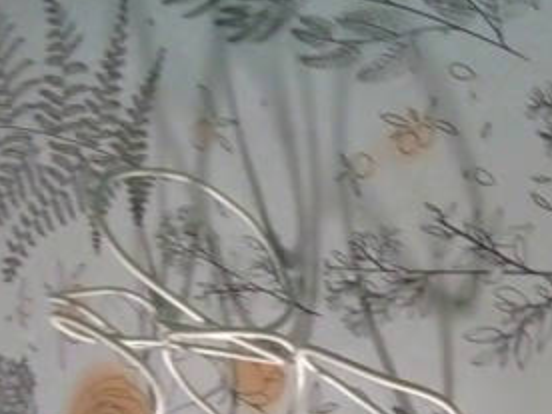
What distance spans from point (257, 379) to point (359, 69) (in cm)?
7.8

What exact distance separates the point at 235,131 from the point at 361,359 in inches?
2.74

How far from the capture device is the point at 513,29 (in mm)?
162

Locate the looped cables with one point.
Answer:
(229, 339)

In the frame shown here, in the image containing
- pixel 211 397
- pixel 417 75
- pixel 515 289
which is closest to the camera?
pixel 515 289

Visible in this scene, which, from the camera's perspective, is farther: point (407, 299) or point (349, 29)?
point (349, 29)

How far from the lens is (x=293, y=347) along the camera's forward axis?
0.186 m

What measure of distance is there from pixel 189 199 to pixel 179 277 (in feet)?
0.069

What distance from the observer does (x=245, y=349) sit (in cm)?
19.6

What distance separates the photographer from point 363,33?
7.34 inches

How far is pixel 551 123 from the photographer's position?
0.505ft

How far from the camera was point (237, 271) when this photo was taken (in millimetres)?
201

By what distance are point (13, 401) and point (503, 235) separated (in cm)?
17.2

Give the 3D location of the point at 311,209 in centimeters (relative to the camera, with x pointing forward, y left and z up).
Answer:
(18.9, -0.9, -0.1)

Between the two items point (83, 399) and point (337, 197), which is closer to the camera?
point (337, 197)

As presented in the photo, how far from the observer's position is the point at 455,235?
0.164m

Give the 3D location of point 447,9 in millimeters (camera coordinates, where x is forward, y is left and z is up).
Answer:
(173, -37, 43)

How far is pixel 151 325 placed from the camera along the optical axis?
21.8 cm
